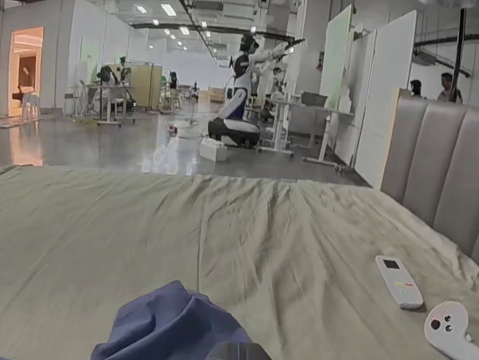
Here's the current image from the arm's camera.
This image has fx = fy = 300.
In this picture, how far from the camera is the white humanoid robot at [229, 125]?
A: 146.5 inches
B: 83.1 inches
A: 146.5 inches
